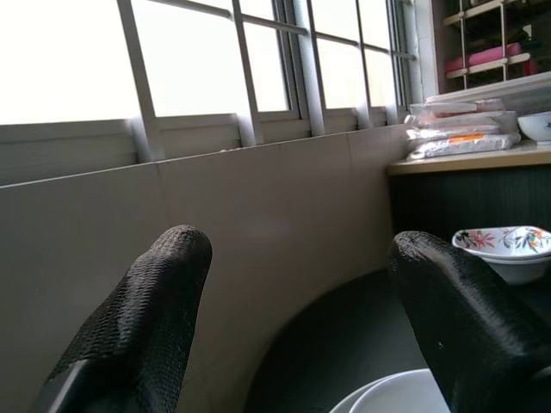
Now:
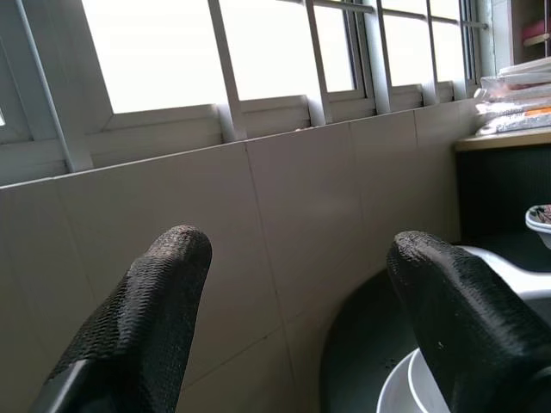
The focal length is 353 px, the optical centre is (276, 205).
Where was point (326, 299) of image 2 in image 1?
[255, 335]
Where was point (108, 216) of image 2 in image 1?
out of view
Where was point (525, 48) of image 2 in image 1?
[447, 80]
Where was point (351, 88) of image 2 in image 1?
[285, 108]
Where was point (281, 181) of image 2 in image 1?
[202, 208]
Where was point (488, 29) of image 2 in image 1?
[416, 61]
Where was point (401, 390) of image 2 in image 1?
out of view
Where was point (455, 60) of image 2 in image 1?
[387, 87]
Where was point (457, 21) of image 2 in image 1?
[388, 51]
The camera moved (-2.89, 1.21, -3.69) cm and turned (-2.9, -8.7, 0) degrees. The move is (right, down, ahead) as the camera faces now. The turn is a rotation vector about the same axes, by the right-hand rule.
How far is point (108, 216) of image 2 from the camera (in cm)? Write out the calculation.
Match in image 1: out of view, so can't triangulate
Estimated depth ≈ 30.8 cm
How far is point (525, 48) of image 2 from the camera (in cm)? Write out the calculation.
Match in image 1: (447, 80)
Lens distortion: small
With the camera's turn undone = (447, 80) rotated by (2.9, 8.7, 0) degrees = (524, 47)
Parallax in x = 524 - 525 = -1 px, too small to triangulate
Estimated depth ≈ 115.4 cm
